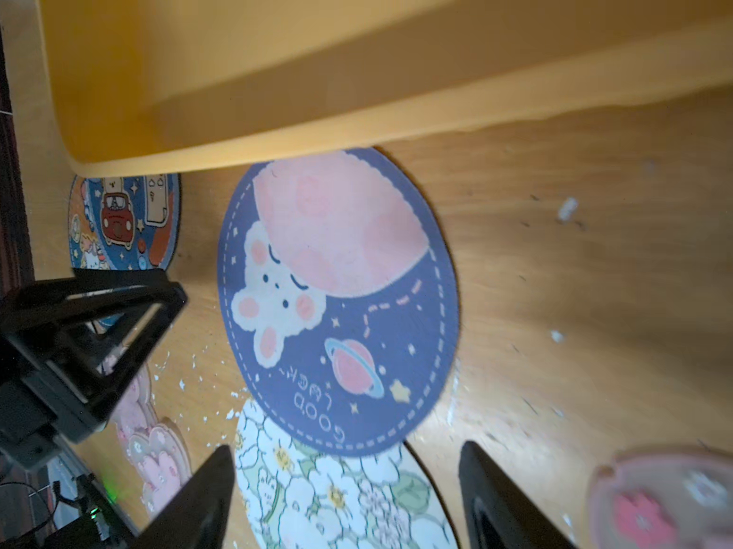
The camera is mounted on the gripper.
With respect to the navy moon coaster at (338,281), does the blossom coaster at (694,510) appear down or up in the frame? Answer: down
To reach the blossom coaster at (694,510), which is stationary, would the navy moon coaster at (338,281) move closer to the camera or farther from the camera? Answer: closer
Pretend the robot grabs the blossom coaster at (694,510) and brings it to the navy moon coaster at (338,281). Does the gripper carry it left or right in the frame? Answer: left
